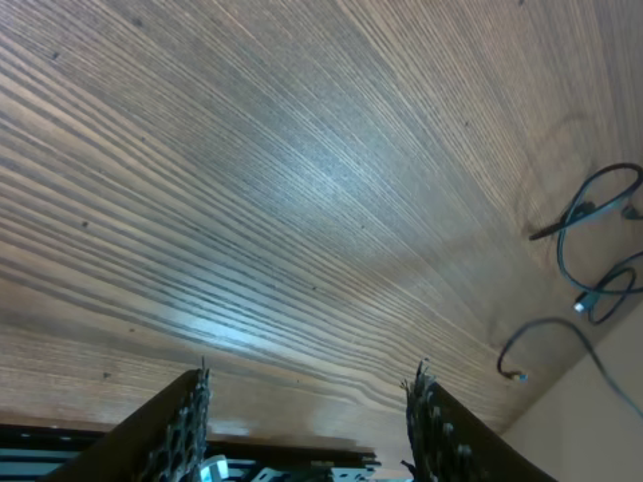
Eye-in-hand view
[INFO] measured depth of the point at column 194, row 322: 32.5 centimetres.
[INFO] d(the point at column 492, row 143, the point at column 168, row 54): 27.2 centimetres.
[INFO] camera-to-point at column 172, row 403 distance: 7.5 centimetres.
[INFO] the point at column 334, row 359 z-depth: 44.2 centimetres.
